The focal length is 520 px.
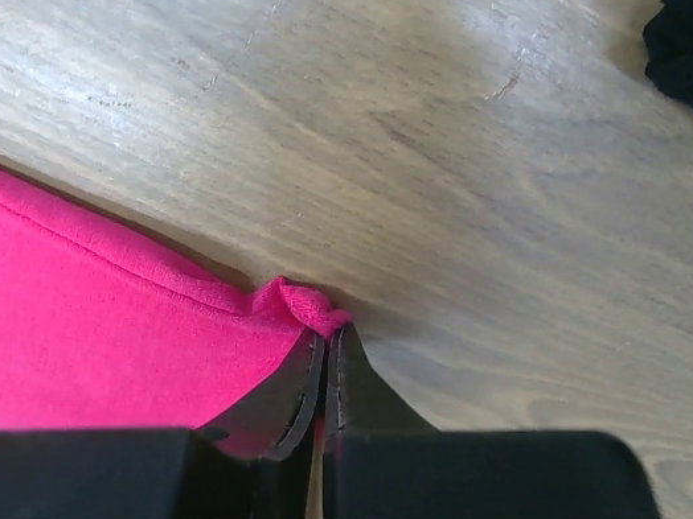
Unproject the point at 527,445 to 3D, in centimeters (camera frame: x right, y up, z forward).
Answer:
(1.1, -1.2, 3.3)

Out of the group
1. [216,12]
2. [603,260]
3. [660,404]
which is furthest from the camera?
[660,404]

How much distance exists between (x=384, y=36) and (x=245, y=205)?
2.11 inches

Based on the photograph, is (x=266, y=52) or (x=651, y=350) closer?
(x=266, y=52)

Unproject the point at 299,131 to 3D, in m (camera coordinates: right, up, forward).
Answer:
(-0.011, 0.031, 0.126)

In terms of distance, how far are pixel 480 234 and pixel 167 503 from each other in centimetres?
11.6

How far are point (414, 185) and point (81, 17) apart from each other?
8.6cm

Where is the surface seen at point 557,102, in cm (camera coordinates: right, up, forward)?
(4.8, 3.6, 11.9)

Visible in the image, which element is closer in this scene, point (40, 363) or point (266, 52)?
point (266, 52)

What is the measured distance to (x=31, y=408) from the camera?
17.9cm

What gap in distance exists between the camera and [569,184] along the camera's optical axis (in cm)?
12.8

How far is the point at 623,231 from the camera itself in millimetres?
132

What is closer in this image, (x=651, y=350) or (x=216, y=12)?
(x=216, y=12)

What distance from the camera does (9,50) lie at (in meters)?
0.122

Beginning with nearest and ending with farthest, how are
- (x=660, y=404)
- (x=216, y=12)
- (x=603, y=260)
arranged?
(x=216, y=12) < (x=603, y=260) < (x=660, y=404)

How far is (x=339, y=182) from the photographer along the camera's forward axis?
132 millimetres

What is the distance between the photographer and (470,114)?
0.399 ft

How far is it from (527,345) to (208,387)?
0.098 m

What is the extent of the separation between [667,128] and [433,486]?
0.397ft

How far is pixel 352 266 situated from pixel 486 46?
0.063m

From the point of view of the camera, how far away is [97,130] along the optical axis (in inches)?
5.10

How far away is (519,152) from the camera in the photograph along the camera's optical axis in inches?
4.92

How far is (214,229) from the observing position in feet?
0.458
